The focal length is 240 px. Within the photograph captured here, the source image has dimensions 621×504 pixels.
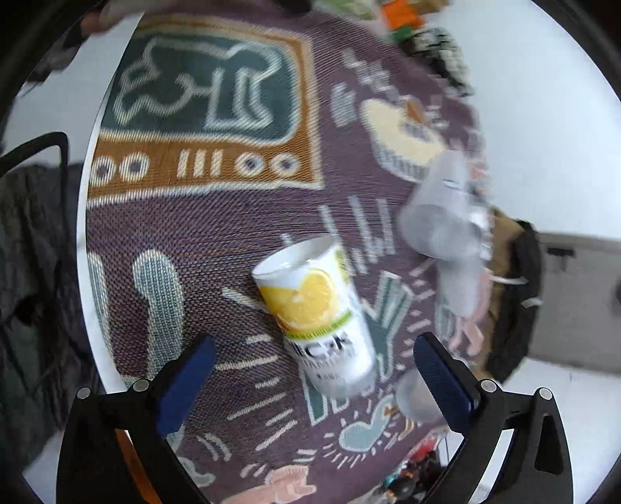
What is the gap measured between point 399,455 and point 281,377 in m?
0.416

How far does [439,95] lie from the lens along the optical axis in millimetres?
304

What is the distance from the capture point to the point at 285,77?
0.174 metres

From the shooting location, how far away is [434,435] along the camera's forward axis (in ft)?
1.580

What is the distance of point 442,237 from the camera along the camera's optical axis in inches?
9.48

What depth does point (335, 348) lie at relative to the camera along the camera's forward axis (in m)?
0.160

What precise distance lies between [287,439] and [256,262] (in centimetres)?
19.9

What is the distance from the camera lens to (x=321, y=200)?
0.212 metres

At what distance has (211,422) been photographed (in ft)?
0.553

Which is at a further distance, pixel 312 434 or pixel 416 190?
pixel 416 190

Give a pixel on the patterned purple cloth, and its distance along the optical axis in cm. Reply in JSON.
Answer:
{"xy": [217, 233], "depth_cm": 16.5}

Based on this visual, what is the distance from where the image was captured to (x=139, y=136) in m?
0.119

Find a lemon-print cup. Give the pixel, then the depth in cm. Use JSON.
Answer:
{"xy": [316, 310], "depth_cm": 14.8}

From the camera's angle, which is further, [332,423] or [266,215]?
[332,423]

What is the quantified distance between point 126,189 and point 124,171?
0.55 inches

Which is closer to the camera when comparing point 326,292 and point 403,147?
point 326,292

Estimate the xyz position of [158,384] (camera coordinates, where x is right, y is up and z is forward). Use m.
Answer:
(-0.056, -0.042, 0.064)

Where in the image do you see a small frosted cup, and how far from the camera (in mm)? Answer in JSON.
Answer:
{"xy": [415, 396], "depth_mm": 293}

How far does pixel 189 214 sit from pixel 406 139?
0.285 m

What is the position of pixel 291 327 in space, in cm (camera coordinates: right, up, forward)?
(-1.5, -4.0, 15.6)
